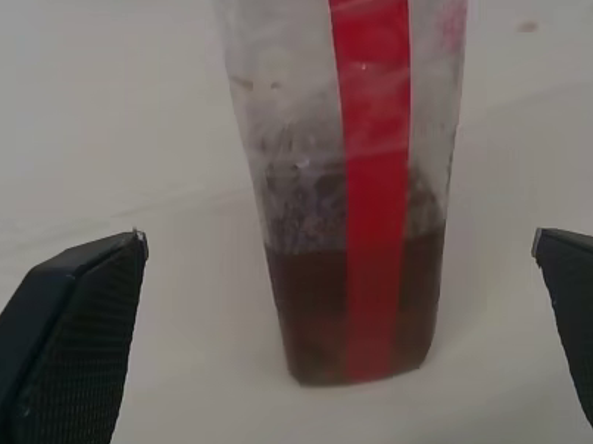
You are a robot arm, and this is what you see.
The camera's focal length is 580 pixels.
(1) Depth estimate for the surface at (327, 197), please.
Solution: 12.7 cm
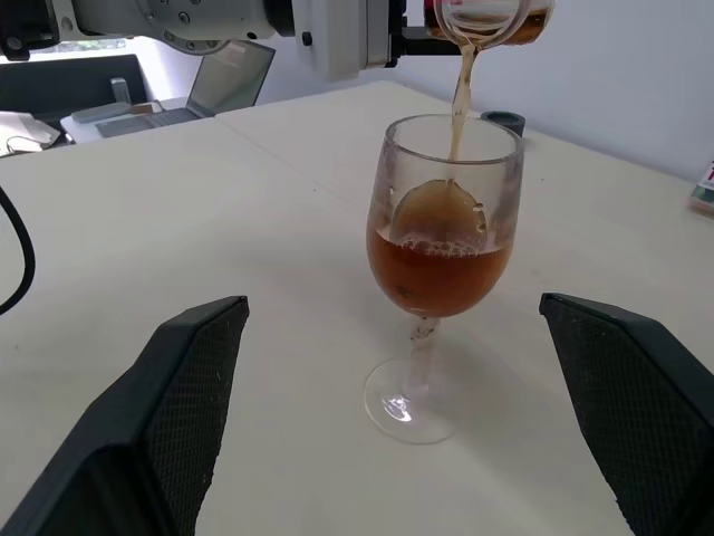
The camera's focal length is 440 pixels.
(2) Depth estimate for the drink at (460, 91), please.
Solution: 18.4 cm
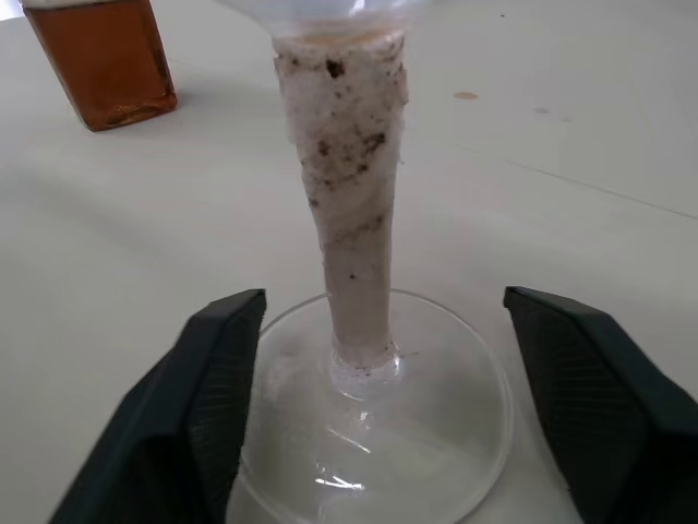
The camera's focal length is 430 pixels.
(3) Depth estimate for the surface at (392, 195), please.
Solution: 7.7 cm
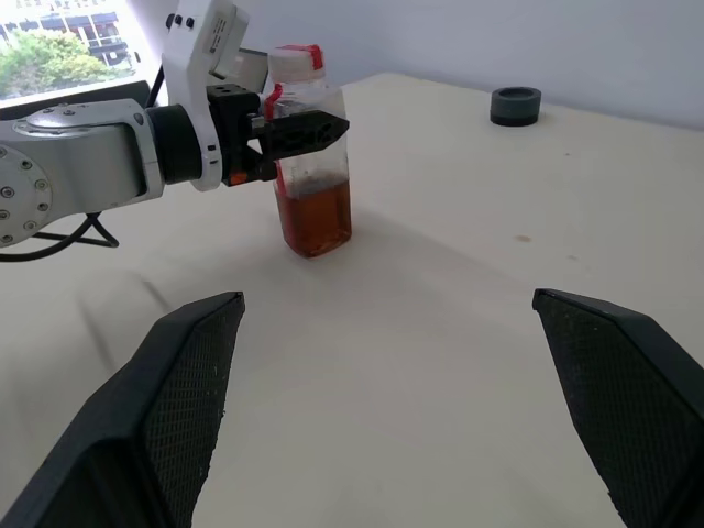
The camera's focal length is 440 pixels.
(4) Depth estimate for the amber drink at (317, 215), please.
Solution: 35.7 cm
